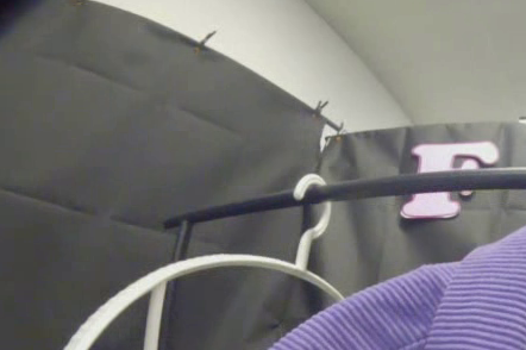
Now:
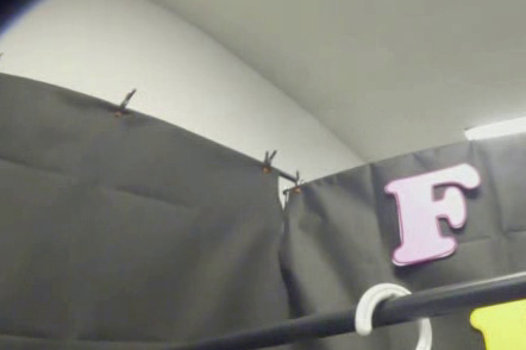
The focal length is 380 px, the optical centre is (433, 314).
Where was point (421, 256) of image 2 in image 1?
[426, 213]
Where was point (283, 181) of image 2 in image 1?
[328, 129]
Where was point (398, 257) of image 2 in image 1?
[406, 210]
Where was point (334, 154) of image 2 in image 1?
[391, 119]
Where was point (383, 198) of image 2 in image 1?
[409, 158]
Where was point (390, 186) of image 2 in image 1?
[417, 149]
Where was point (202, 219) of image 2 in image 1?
[245, 146]
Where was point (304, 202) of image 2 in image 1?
[340, 149]
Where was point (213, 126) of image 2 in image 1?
[280, 70]
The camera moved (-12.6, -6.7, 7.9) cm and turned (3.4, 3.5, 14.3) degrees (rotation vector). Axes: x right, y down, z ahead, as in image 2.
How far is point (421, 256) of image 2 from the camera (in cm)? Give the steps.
Match in image 1: (426, 213)
Lens distortion: too large to triangulate
Estimated depth ≈ 98.1 cm
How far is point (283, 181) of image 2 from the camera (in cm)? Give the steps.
Match in image 1: (328, 129)
Lens distortion: too large to triangulate
Estimated depth ≈ 120.2 cm
